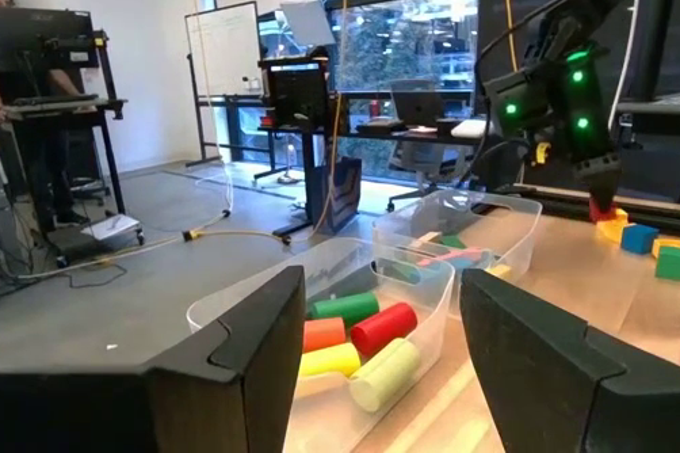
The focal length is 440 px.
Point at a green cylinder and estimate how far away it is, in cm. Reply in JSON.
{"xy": [354, 308], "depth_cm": 41.0}
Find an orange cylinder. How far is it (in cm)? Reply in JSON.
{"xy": [324, 335], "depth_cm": 37.5}
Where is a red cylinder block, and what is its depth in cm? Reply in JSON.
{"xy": [390, 324], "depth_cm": 38.7}
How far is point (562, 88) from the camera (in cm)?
53.8
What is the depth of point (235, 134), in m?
4.839
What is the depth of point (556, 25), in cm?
51.6
